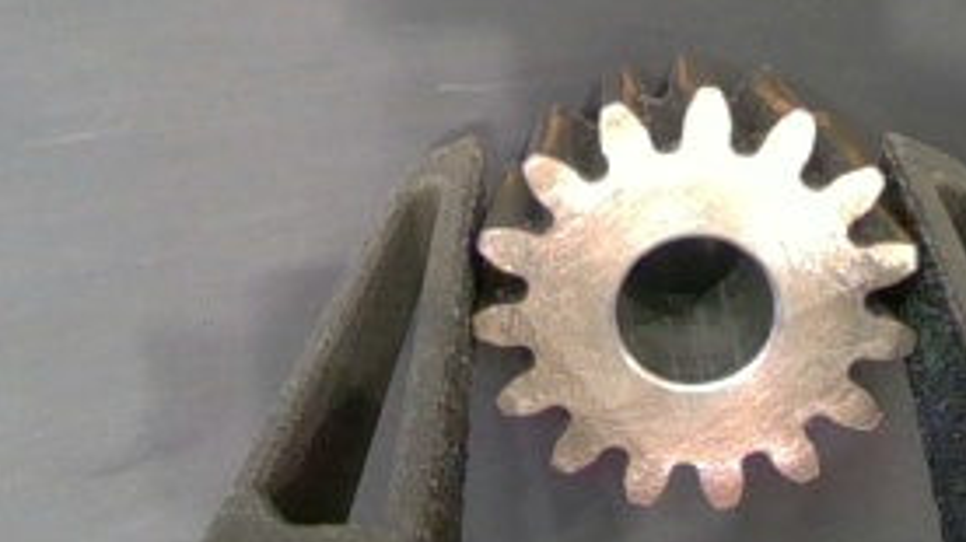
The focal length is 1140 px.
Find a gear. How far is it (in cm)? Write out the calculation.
Position in the image: (771, 264)
Edges: (507, 274), (874, 290)
Size in pixels = √((874 − 507)² + (290 − 274)²) = 367 px
Actual size ≈ 3.6 cm
Distance = focal length × actual size ÷ size in pixels = 1140 × 3.6 ÷ 367 = 11.2 cm
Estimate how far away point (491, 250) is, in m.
0.11
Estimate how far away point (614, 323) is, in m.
0.11
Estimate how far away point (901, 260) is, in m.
0.11
